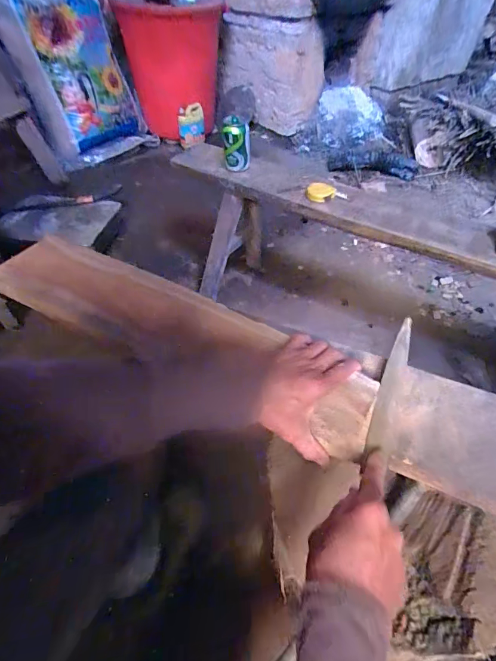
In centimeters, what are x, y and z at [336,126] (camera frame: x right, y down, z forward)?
(51.4, -118.8, 206.4)

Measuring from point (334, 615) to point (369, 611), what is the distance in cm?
3.4

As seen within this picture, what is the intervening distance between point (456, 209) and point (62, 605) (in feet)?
6.688

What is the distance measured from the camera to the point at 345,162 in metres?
1.836

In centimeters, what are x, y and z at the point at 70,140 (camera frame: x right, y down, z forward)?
(-91.6, -98.8, 187.6)

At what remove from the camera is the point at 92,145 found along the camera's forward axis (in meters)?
1.992

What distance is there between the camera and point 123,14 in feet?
6.537

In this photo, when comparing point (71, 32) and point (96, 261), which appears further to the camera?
point (71, 32)

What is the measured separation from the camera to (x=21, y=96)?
1738 millimetres

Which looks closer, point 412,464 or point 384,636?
point 384,636

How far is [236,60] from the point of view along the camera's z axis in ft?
6.560

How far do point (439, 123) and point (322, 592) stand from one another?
85.18 inches

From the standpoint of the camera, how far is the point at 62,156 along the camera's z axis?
1913 mm

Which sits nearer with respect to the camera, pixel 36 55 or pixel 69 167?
pixel 36 55

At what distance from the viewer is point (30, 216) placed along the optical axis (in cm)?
134.8

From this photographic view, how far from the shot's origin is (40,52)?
5.331 feet

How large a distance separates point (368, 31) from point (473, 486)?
2592mm

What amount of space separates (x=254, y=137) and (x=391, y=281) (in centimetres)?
134.1

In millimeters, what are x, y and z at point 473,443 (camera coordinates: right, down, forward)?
(276, 138, 447)

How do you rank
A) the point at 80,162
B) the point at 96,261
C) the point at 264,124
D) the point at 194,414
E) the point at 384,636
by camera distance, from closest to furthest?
the point at 384,636, the point at 194,414, the point at 96,261, the point at 80,162, the point at 264,124

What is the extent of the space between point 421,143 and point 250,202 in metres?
1.461

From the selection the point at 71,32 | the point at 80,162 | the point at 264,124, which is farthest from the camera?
the point at 264,124

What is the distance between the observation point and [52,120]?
5.959 feet
